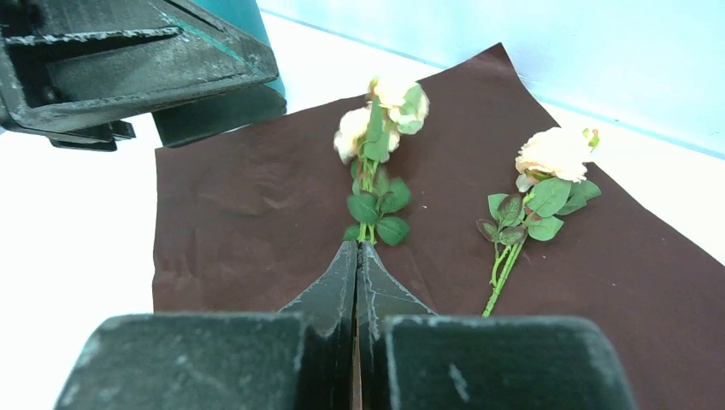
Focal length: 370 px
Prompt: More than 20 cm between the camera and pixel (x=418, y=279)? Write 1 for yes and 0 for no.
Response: 1

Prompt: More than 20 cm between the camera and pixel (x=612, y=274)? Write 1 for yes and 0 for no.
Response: 1

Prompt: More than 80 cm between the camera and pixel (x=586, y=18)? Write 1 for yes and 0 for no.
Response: 0

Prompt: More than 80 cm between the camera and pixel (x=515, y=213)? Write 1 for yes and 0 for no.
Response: 0

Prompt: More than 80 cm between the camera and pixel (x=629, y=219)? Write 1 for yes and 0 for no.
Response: 0

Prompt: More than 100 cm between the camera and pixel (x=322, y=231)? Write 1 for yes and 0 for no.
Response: 0

